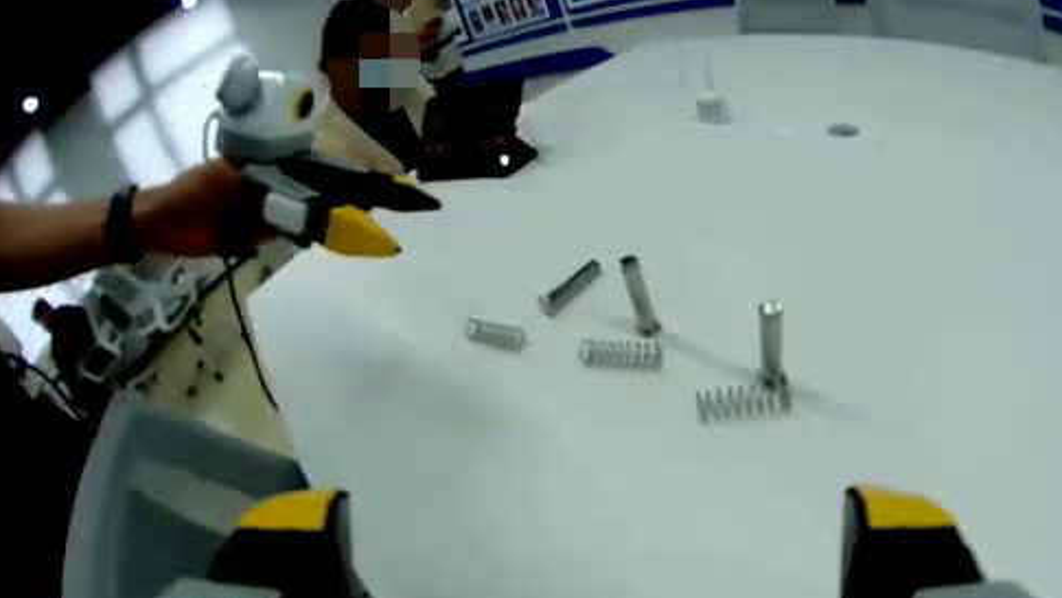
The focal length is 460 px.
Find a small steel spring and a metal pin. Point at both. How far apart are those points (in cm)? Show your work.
Small steel spring: at (598, 351), depth ≈ 29.1 cm
Metal pin: at (647, 323), depth ≈ 29.4 cm
Offset across the image ≈ 3.6 cm
Depth offset = 29.4 − 29.1 = 0.3 cm
Straight-line distance = √(offset across the image² + depth offset²) = √(3.6² + 0.3²) = 3.6 cm
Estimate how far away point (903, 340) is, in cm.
22.9
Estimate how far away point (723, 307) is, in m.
0.298
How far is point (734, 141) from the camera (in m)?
0.497
